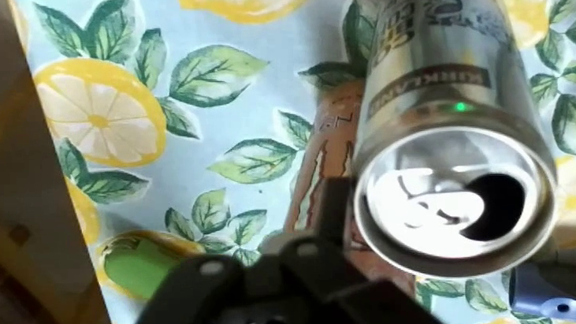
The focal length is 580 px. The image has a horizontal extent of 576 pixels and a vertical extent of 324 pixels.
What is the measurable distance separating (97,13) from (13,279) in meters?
0.86

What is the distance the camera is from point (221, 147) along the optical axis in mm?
353

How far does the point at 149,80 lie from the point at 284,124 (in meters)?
0.08

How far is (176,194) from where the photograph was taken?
1.262 ft

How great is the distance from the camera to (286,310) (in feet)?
0.38

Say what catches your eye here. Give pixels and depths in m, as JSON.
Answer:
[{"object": "reddish-brown can", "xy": [331, 152], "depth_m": 0.256}, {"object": "silver can", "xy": [444, 65], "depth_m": 0.154}]

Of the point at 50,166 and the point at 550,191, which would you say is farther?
the point at 50,166

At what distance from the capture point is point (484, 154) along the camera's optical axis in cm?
13.8

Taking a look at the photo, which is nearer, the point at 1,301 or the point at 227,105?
the point at 227,105

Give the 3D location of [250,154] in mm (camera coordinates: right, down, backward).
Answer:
(-21, -4, -352)

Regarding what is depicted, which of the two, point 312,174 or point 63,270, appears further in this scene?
point 63,270

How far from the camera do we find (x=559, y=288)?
34.1cm

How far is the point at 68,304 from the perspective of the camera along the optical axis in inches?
44.87

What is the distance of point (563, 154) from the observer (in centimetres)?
30.9

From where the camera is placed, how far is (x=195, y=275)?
0.370ft

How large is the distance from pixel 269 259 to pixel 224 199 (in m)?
0.26

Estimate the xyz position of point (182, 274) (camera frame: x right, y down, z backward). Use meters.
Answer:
(-0.019, 0.021, -0.114)

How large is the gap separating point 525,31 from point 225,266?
0.717 feet
